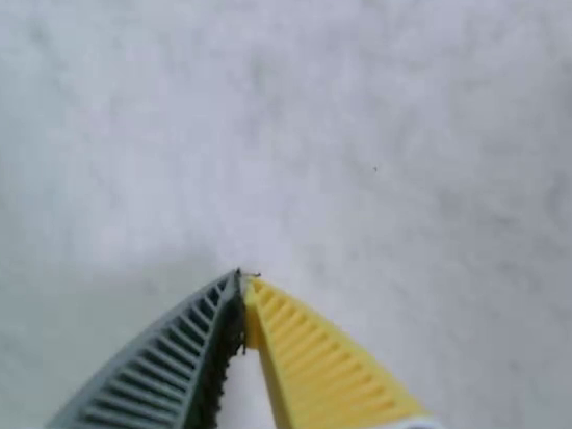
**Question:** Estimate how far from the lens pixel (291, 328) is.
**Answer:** 10.8 cm.

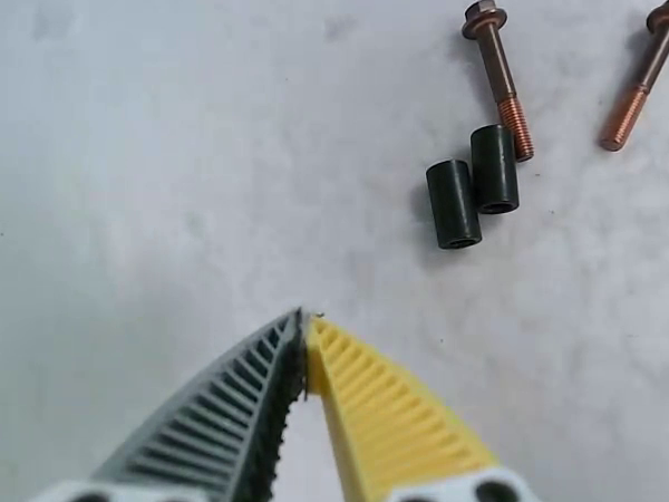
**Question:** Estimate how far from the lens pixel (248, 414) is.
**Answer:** 9.9 cm.

